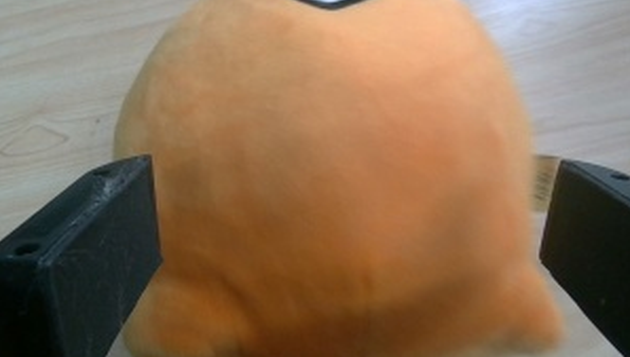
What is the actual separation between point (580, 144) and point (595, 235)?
0.14 metres

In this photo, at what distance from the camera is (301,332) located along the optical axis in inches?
6.02

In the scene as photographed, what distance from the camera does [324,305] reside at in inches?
5.80

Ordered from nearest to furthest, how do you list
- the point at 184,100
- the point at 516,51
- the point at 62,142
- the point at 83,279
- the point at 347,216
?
1. the point at 83,279
2. the point at 347,216
3. the point at 184,100
4. the point at 62,142
5. the point at 516,51

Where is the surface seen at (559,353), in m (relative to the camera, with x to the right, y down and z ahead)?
(0.091, 0.066, 0.174)

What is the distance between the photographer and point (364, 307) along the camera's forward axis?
0.15m

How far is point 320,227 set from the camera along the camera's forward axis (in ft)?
0.46

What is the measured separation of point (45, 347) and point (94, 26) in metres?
0.22

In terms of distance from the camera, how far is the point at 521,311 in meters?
0.17

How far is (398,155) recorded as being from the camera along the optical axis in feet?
0.48

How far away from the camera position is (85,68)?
23.1 centimetres

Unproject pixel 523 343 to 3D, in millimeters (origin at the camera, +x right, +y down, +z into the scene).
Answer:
(78, 62, 175)

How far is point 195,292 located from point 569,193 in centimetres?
11.4

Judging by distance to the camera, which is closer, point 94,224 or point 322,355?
point 94,224

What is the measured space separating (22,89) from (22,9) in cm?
5.8

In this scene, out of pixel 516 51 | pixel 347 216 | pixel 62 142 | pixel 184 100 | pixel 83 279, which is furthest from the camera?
pixel 516 51

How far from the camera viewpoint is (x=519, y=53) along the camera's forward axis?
0.23 metres

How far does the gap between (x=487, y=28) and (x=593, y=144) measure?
8.0 cm

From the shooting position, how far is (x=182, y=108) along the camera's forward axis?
6.36 inches

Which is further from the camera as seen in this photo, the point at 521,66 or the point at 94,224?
the point at 521,66

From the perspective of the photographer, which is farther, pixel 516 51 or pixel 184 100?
pixel 516 51

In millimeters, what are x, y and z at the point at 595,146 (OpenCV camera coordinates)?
(129, -15, 211)
